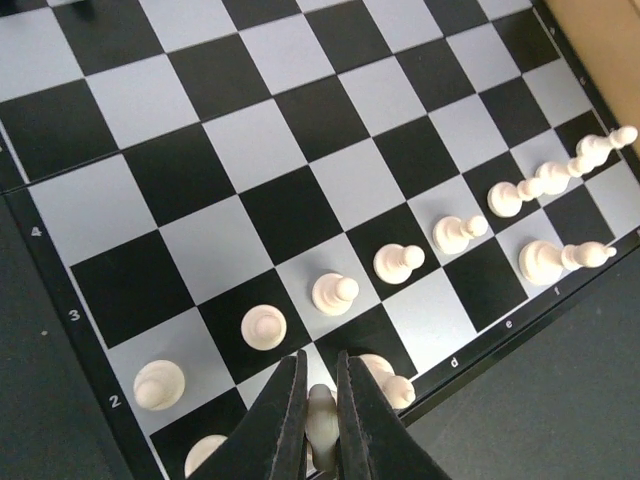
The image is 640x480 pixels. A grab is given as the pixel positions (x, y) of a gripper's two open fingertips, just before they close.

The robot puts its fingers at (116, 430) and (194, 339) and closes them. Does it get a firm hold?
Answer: Yes

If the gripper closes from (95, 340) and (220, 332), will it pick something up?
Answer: No

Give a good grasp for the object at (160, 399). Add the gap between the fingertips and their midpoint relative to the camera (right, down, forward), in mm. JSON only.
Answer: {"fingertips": [[124, 426], [190, 344]], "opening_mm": 31, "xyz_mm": [-53, 46, 126]}

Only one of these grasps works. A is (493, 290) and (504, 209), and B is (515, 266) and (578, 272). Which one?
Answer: B

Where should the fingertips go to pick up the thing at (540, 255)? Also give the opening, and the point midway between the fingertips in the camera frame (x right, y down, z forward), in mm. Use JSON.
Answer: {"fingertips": [[546, 302], [549, 221]], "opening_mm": 36, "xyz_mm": [97, 8, 167]}

